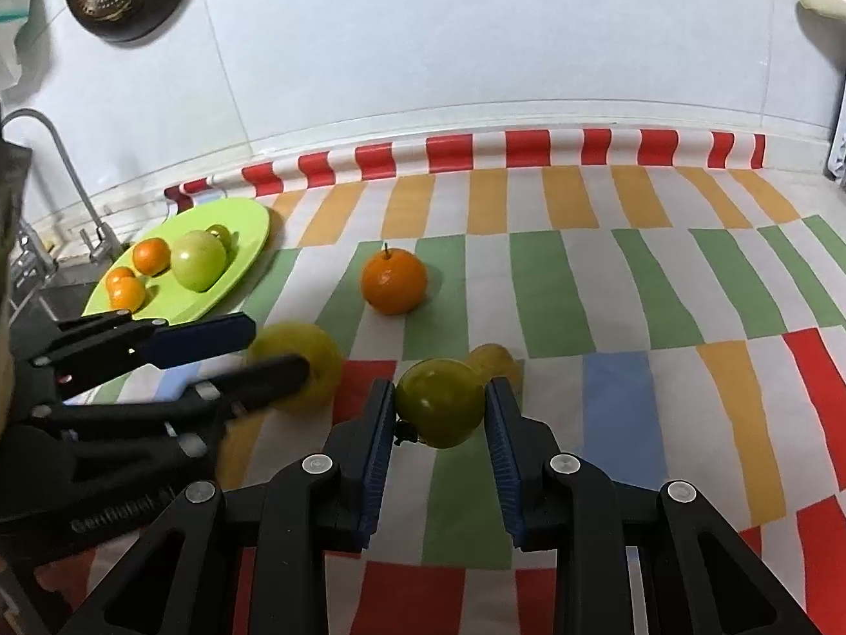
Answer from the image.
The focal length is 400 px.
Query: If the plate seen at 241,215 were pushed to the round yellow-green fruit seen at 439,396, would it move closer to the viewer or farther from the viewer?
Result: closer
Query: Which way along the image's horizontal axis does the round yellow-green fruit seen at 439,396 need to go to meet the plate seen at 241,215? Reply with left or right.
Result: left
Query: Down or up in the picture: which way must the round yellow-green fruit seen at 439,396 go to end up at the plate seen at 241,215?
Result: up
Query: Would you say the round yellow-green fruit seen at 439,396 is narrower than 2 in? (Y/N)
Result: Y
